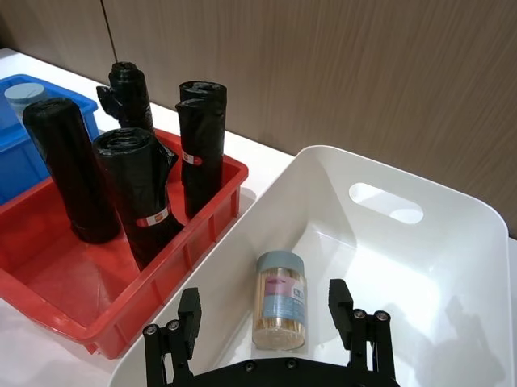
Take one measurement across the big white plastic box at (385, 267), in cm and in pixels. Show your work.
Physical size ≈ 22.6 cm
Opposite edges: (208, 256), (508, 275)
Size in the image = √((508 − 208)² + (275 − 256)²) = 301 px
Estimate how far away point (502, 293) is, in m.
0.23
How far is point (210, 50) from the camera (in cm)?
48.1
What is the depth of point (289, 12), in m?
0.39
